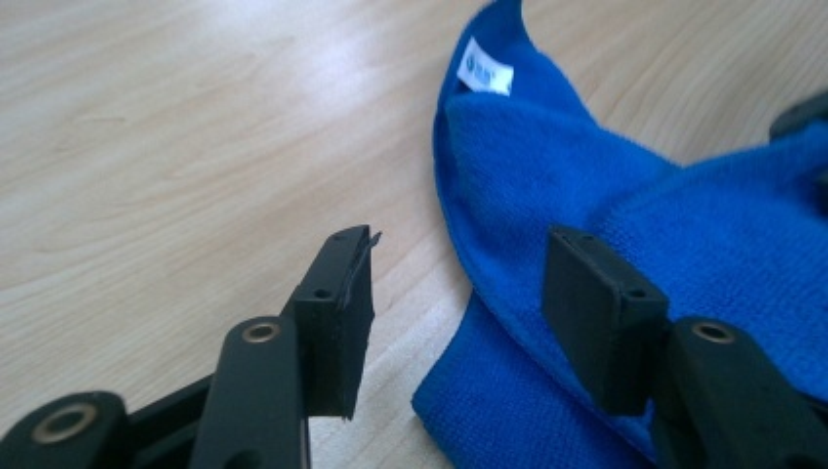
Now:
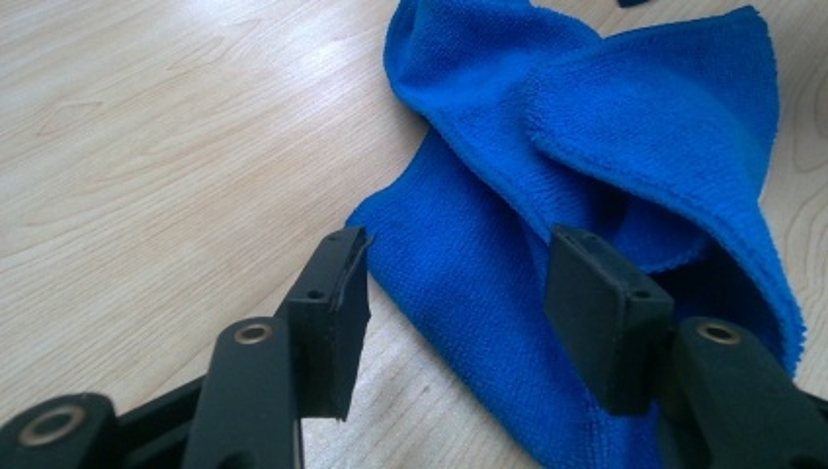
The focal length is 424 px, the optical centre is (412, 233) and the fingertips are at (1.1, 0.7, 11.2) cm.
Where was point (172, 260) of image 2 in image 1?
[194, 302]
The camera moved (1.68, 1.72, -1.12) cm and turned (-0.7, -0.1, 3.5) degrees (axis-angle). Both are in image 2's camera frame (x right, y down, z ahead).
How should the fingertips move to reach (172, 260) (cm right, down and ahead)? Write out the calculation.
Match in image 1: (194, 302)
Lens distortion: small
Without the rotation = (194, 302) rotated by (0.7, 0.1, -3.5) degrees = (200, 310)
Shift in y = 310 - 260 = 50 px
Pixels from centre = 310 - 233 = 77 px
Depth = (focal length · move down - pixels from centre · move ahead) / shift = (424 · 1.72 - 77 · (-1.12)) / 50 = (729.28 - (-86.24)) / 50 = 815.52 / 50 = 16.3 cm
Right of the camera = (x - centre x) · depth / focal length = (172 - 412) · 16.3 / 424 = -9.2 cm
Down from the camera = (y - centre y) · depth / focal length = (260 - 233) · 16.3 / 424 = 1.0 cm
From the fingertips = (right, down, depth) - fingertips = (-9.2, 1.0, 16.3) - (1.1, 0.7, 11.2) = (-10.3, 0.3, 5.1) cm
Between the fingers? no
